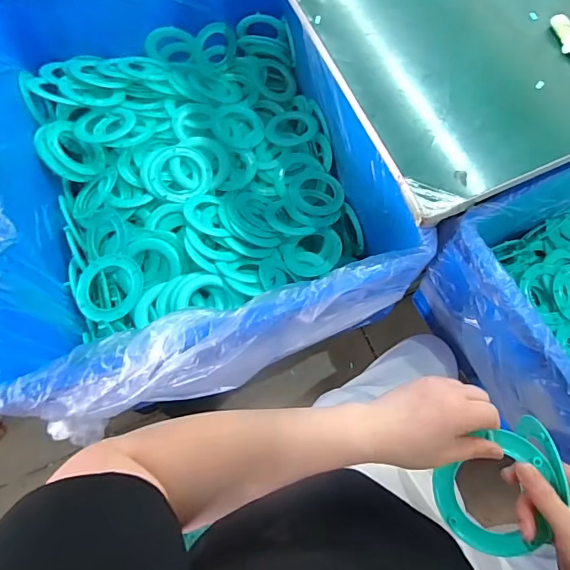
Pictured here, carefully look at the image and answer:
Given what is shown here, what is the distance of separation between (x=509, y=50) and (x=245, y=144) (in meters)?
0.638

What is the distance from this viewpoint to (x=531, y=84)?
2.848 ft

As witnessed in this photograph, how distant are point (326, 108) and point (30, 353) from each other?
604 mm

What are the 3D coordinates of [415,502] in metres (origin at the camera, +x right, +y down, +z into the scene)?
(0.142, 0.224, 0.470)

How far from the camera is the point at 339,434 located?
14.54 inches

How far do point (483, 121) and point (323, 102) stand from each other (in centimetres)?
50.4

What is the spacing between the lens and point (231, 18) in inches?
34.87

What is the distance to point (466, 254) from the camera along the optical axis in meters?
0.543

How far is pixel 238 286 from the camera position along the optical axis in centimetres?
73.4

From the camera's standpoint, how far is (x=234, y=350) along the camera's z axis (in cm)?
50.2

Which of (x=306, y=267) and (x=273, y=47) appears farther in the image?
(x=273, y=47)

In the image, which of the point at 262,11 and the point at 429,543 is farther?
the point at 262,11

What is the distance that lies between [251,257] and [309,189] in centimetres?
18.3

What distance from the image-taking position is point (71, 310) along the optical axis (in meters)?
0.726

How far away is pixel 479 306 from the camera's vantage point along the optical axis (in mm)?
574

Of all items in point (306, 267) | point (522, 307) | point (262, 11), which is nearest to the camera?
point (522, 307)

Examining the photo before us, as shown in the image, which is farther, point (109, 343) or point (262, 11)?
point (262, 11)

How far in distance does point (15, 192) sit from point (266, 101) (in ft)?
1.590

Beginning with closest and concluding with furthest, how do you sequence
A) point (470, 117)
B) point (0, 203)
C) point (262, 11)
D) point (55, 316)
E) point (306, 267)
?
point (0, 203) < point (55, 316) < point (306, 267) < point (262, 11) < point (470, 117)

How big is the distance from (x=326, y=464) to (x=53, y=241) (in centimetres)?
59.6

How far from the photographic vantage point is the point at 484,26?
2.956ft

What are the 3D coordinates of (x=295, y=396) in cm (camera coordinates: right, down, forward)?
(3.9, 27.8, 117.8)

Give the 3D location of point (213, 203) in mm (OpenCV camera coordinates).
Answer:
(-122, -153, 798)
